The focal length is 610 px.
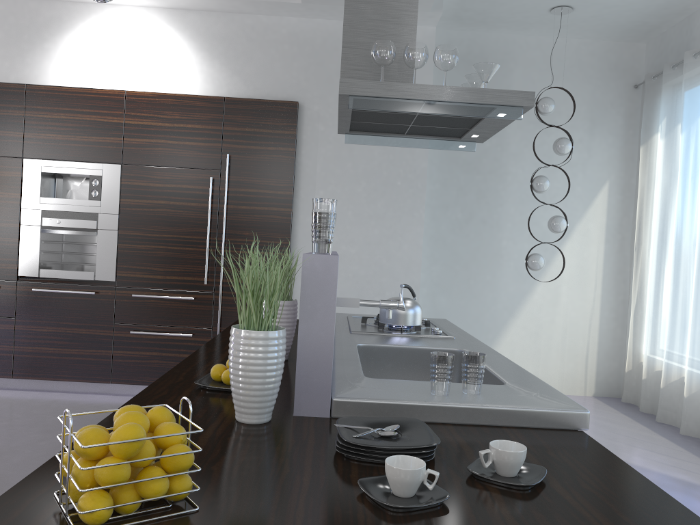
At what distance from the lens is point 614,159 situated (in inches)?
235

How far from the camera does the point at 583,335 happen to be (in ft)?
19.7

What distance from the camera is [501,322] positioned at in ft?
19.6

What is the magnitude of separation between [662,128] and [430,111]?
351 cm

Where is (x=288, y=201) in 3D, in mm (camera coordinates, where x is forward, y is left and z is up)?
(4973, 502, 502)

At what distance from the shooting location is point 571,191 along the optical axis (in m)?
5.96

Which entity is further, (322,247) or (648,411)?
(648,411)

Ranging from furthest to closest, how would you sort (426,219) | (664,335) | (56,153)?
(426,219)
(664,335)
(56,153)

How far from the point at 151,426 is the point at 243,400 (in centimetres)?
46

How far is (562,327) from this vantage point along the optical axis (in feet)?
19.7

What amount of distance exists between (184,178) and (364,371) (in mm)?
2921

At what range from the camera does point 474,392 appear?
1.79 metres

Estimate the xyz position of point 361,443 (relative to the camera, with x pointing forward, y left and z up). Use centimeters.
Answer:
(131, -3, -39)

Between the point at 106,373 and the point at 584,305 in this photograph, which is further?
the point at 584,305

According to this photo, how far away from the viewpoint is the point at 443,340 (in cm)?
291

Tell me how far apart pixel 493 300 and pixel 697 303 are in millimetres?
1802

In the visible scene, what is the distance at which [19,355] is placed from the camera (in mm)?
4950

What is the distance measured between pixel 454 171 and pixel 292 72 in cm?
188

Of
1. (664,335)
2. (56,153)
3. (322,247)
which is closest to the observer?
(322,247)

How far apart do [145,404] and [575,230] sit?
5.16 m

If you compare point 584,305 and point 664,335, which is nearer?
point 664,335

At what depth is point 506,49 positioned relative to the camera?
591 centimetres

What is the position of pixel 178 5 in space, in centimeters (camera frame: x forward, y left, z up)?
(490, 138, 207)
